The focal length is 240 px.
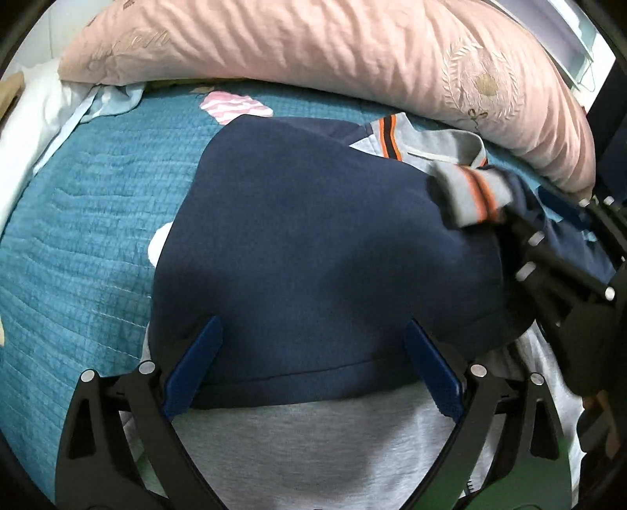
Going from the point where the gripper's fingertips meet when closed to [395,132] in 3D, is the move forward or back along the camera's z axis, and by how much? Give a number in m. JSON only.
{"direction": "forward", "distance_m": 0.072}

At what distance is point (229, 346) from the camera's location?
10.2 cm

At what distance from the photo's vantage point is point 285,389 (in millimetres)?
97

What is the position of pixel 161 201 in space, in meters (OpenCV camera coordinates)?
(-0.109, -0.038, 0.146)

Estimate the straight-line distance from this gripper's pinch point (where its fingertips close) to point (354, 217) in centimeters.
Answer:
6.3

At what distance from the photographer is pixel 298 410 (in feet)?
0.31

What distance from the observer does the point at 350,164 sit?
15.9 cm

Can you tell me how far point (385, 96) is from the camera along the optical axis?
9.08 inches

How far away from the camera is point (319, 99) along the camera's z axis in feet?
0.83

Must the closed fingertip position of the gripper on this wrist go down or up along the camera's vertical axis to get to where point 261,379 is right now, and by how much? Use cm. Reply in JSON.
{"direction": "down", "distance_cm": 2.2}

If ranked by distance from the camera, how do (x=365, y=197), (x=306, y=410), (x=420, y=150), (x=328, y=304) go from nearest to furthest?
(x=306, y=410) → (x=328, y=304) → (x=365, y=197) → (x=420, y=150)

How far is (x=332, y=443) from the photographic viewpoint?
8.6 centimetres

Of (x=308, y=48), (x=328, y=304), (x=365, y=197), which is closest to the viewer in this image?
(x=328, y=304)

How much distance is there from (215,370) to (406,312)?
102 mm

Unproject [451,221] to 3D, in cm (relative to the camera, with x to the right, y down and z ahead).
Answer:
(10.1, -2.4, 15.5)

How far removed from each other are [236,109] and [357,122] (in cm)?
13.5

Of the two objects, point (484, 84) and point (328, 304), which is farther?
point (484, 84)

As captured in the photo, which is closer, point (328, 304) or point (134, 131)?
point (328, 304)

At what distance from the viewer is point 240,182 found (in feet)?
0.44

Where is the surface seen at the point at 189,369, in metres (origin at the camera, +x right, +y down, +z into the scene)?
(-0.046, 0.043, 0.074)

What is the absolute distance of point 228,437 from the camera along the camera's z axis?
8.0 centimetres

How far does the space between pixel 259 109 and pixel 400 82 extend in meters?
0.16

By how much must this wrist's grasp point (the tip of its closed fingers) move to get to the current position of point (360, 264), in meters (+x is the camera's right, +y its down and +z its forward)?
(0.026, -0.029, 0.000)

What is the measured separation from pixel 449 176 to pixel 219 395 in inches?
7.76

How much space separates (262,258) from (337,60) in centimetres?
21.5

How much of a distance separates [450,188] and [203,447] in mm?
216

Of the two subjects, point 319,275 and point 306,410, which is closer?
point 306,410
